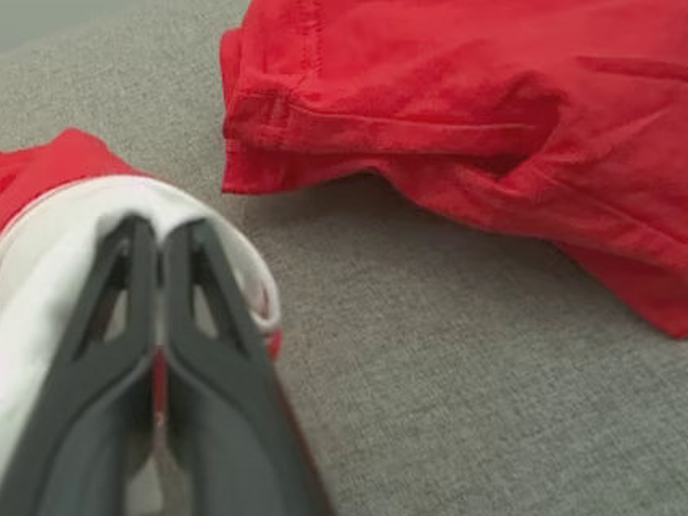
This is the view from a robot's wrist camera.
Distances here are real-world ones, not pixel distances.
Question: distance from the spot at <650, 21> to the spot at <588, 268>?
Answer: 0.062 metres

Question: Give me the direct distance from the spot at <379, 23> to the spot at <385, 305>.
Answer: 0.082 metres

Question: I want to know how far the spot at <548, 100> is from the camera.
Answer: 0.195 metres

Question: Tell me how far it is between the spot at <548, 100> and the spot at <682, 23>.
Answer: 0.046 metres

